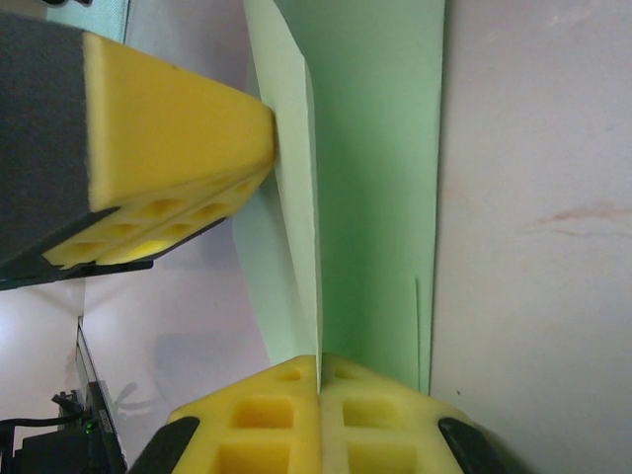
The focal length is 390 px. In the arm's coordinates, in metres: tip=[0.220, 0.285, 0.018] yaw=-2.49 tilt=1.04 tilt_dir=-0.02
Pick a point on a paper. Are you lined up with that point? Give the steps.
Paper: at (281, 298)
Spot straight below the gripper: (350, 370)
Error right in the image ≈ -0.032 m
Error up in the image ≈ 0.016 m
Image right, in the arm's axes = (cos(yaw), sin(yaw)) = (cos(-2.49), sin(-2.49)) = (-0.795, -0.606)
Image up, in the arm's axes = (-sin(yaw), cos(yaw)) = (0.606, -0.795)
Move = error right × image right + error up × image up = -0.032 × (-0.795, -0.606) + 0.016 × (0.606, -0.795) = (0.035, 0.007) m
New position = tip + move = (0.220, 0.285) + (0.035, 0.007) = (0.255, 0.292) m
Distance to move = √(0.035² + 0.007²) = 0.036 m
Lined up (within 0.02 m)? 0.036 ≥ 0.02, so no
